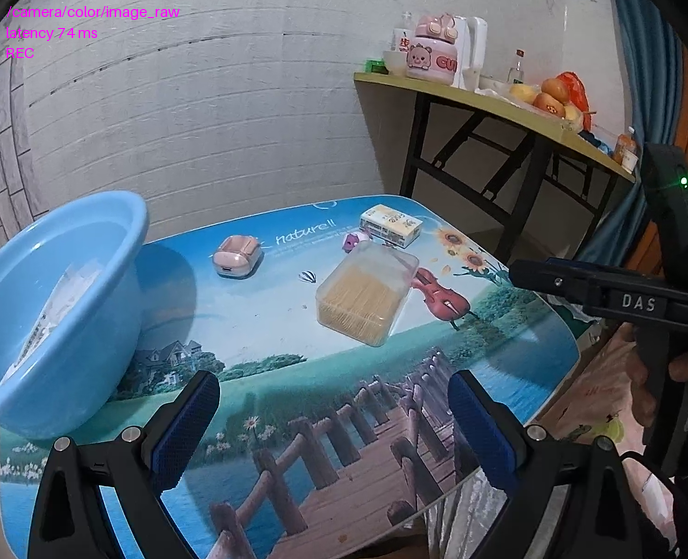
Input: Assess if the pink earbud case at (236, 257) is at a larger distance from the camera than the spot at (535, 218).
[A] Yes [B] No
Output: [B]
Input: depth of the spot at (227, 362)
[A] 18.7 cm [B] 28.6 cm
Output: [A]
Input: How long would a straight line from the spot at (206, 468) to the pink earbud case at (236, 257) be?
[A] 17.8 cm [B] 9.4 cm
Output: [A]
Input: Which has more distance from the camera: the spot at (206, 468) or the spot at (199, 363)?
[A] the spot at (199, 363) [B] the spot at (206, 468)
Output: [A]
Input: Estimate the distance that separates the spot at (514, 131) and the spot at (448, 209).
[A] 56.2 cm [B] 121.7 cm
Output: [A]
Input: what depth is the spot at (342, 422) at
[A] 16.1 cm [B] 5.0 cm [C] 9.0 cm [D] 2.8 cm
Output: [A]
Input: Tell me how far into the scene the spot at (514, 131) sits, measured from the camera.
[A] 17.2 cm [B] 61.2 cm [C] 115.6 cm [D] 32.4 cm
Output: [B]
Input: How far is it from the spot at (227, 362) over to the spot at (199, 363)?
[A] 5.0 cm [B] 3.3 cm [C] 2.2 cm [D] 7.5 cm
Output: [C]
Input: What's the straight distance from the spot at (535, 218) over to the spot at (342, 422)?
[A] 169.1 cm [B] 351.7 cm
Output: [A]
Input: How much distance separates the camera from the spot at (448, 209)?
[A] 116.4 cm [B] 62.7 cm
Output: [A]
